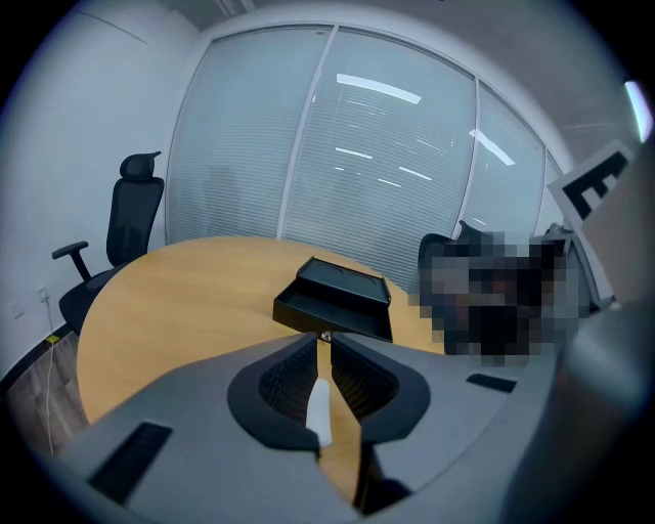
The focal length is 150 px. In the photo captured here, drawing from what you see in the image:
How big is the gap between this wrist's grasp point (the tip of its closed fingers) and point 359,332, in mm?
165

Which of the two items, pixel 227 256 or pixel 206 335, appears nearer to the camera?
pixel 206 335

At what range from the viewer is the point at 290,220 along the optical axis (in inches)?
34.54

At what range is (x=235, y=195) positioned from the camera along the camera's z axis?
2.732 feet

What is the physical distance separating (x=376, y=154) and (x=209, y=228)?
1.156 metres

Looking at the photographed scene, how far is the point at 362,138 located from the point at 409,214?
51.2cm

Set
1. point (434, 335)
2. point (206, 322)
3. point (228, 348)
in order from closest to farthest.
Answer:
point (228, 348)
point (206, 322)
point (434, 335)

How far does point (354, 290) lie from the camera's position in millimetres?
370

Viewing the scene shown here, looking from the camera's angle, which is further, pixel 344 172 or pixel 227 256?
pixel 344 172

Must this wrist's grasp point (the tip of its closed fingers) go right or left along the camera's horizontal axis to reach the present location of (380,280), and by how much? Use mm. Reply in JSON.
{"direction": "right", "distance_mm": 157}

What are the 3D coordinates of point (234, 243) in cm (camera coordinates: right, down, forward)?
(-41.8, -7.8, 64.6)

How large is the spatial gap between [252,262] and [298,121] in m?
0.811

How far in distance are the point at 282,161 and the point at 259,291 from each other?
747mm

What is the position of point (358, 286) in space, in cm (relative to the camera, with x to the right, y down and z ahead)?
(8.5, 6.8, 39.5)

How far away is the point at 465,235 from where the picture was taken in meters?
0.453

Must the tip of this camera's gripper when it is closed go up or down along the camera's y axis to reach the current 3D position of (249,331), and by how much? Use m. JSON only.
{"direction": "down", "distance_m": 0.080}

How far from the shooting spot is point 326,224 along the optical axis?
0.880m

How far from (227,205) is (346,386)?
1.086m

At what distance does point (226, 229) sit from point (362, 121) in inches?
41.62

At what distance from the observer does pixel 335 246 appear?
0.917 m

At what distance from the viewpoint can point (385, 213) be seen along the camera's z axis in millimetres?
843

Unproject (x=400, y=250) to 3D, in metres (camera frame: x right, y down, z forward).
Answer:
(0.462, -0.062, 0.905)

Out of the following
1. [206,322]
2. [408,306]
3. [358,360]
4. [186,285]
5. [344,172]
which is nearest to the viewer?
[358,360]

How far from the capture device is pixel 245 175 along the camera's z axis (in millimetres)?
793

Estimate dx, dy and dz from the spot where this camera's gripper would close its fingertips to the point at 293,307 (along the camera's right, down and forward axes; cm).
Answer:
(-6.8, 3.3, 16.0)

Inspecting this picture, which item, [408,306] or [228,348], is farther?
[408,306]

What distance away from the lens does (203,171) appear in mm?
782
